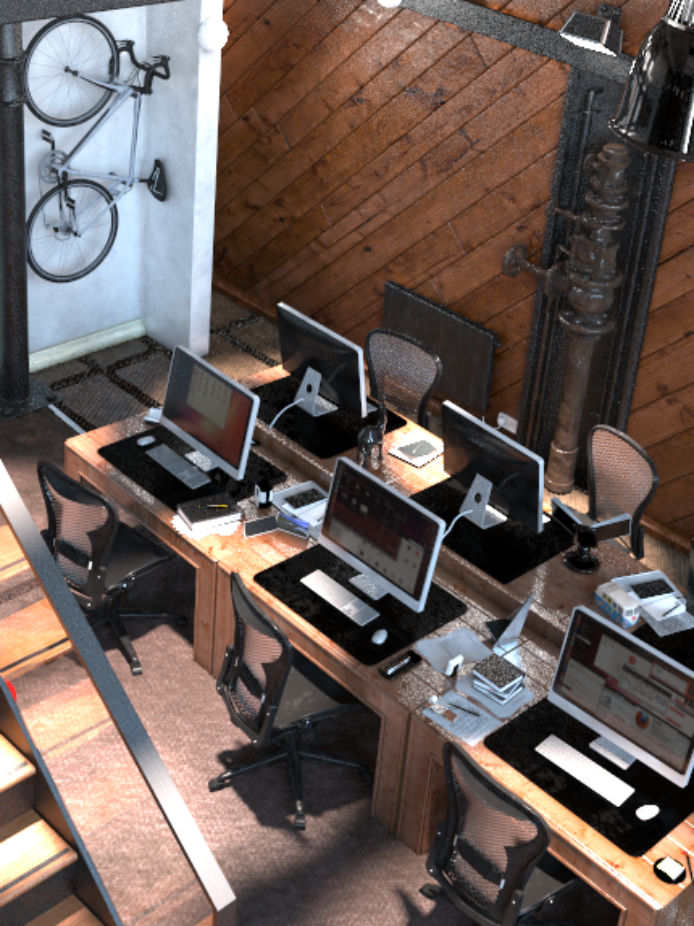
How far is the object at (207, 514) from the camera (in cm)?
733.7
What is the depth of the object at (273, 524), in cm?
731.3
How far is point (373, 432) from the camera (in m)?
7.917
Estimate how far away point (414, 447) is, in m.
8.142
